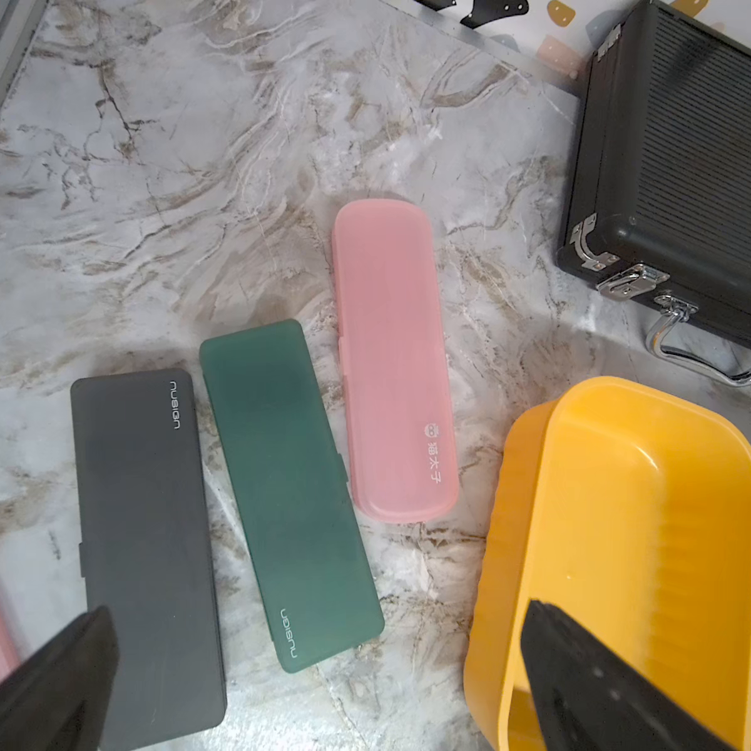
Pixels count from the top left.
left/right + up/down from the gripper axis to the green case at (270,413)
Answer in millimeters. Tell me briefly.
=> Go 31 mm to the left and 46 mm down.
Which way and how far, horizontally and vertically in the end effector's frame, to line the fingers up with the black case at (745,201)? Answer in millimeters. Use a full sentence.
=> The gripper should go 320 mm to the right and 65 mm up.
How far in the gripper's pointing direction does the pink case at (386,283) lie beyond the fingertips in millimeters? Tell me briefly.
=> Close to 239 mm.
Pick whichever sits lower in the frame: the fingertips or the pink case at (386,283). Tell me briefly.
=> The fingertips are lower in the frame.
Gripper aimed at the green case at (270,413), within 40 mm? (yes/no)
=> no
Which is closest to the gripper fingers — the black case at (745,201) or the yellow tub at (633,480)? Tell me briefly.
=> The yellow tub.
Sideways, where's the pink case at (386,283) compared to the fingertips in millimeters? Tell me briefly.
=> Just about 48 mm to the right.
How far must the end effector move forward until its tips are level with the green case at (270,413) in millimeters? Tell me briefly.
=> 172 mm or so.
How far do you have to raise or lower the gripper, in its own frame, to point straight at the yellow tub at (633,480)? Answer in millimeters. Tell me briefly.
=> Move the gripper 122 mm down.
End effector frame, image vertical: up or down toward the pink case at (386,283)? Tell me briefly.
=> Direction: up.
